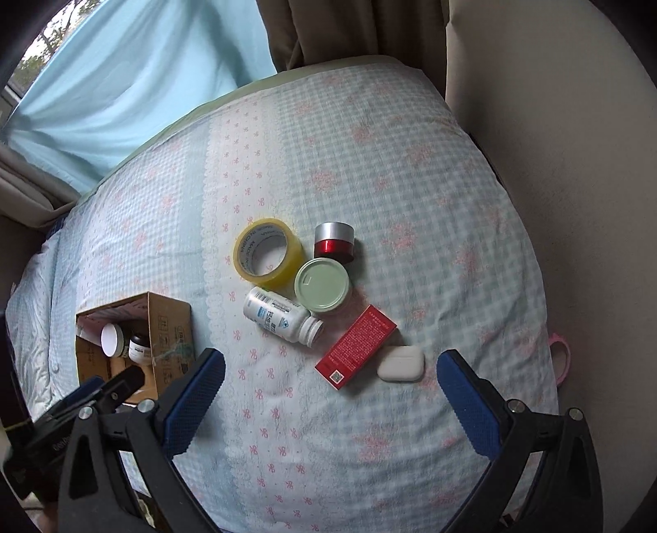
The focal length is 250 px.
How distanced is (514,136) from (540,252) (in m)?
0.272

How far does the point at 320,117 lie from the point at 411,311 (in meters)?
0.406

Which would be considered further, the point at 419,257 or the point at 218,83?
the point at 218,83

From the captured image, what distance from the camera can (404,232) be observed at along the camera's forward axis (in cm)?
34.2

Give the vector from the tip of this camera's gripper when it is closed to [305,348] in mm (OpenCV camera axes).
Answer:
(-34, 58, 213)

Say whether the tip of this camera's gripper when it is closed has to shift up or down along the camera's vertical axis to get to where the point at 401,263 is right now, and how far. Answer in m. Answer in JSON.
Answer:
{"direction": "up", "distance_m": 0.060}

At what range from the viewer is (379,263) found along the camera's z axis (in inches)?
13.46

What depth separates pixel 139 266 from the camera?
17.53 inches

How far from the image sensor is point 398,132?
386mm

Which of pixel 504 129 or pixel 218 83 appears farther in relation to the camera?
pixel 218 83

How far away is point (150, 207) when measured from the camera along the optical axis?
48.2 cm

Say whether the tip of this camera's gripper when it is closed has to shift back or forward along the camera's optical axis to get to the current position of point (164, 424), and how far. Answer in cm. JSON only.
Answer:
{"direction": "back", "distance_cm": 7.1}

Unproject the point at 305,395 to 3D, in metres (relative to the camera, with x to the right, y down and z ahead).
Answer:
(-0.033, 0.159, 0.322)

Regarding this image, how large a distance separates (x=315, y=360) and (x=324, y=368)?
45 mm

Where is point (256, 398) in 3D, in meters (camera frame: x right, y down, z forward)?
(-0.108, 0.175, 0.336)

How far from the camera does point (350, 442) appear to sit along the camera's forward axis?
286 mm

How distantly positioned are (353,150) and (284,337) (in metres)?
0.324

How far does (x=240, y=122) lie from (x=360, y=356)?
0.554m

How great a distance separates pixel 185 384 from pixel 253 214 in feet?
1.214

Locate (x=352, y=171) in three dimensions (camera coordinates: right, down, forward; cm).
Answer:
(3.9, -17.9, 38.3)

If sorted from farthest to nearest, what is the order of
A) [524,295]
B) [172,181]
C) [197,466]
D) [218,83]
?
1. [218,83]
2. [172,181]
3. [197,466]
4. [524,295]

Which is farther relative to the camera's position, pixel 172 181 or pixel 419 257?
pixel 172 181

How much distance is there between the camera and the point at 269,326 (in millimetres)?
318

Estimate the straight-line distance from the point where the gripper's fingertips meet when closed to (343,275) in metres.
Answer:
0.188

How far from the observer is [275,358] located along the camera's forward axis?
34.8cm

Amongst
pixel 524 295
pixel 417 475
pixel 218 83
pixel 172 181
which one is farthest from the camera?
pixel 218 83

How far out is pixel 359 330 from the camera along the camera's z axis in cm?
29.3
